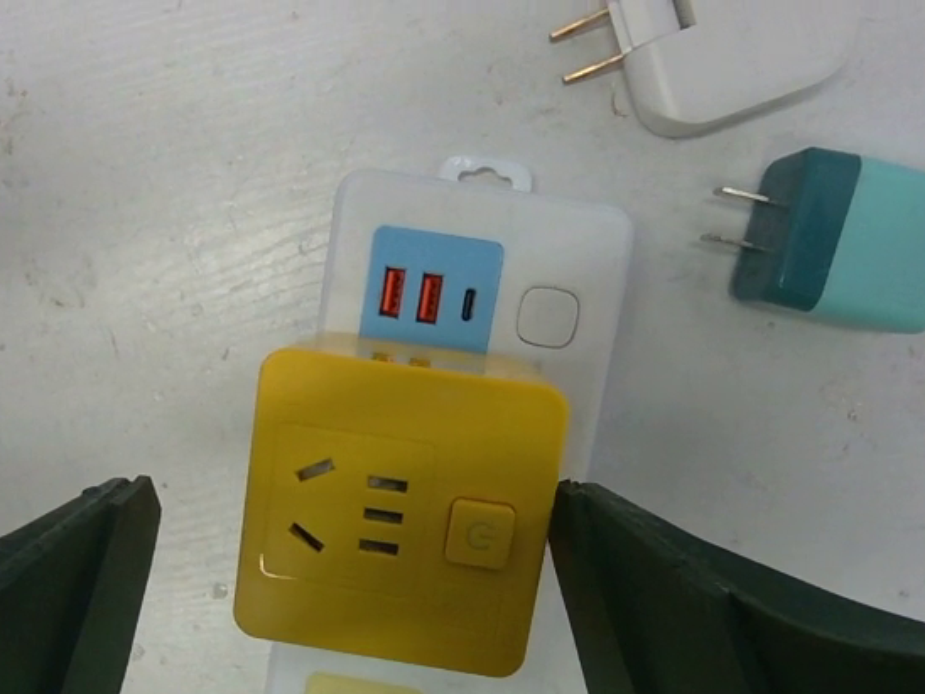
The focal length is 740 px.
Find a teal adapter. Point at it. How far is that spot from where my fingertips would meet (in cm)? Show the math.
Where the fingertips would meet: pixel (349, 494), depth: about 14.9 cm
Teal adapter: pixel (849, 245), depth: about 18.6 cm
Ahead = object depth - fingertip depth = 18.6 - 14.9 = 3.7 cm
Right of the fingertips: about 12.7 cm
Down from the fingertips: about -5.9 cm
Straight-line distance = sqrt(ahead^2 + right^2 + down^2) = sqrt(3.7^2 + 12.7^2 + (-5.9)^2) = 14.5 cm
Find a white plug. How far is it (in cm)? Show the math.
Location: (719, 58)
Opposite edges: (584, 69), (839, 69)
Span in pixels = 839 - 584 = 255 px
True span: about 6.5 cm
Depth = focal length * true span / span in pixels = 740 * 6.5 / 255 = 18.9 cm
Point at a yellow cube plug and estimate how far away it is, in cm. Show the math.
Location: (407, 438)
Opposite edges: (249, 476), (547, 525)
Span in pixels = sqrt((547 - 249)^2 + (525 - 476)^2) = 302 px
True span: about 5.8 cm
Depth = focal length * true span / span in pixels = 740 * 5.8 / 302 = 14.2 cm
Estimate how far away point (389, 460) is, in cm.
13.9
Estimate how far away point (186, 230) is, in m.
0.224
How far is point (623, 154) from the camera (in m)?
0.212
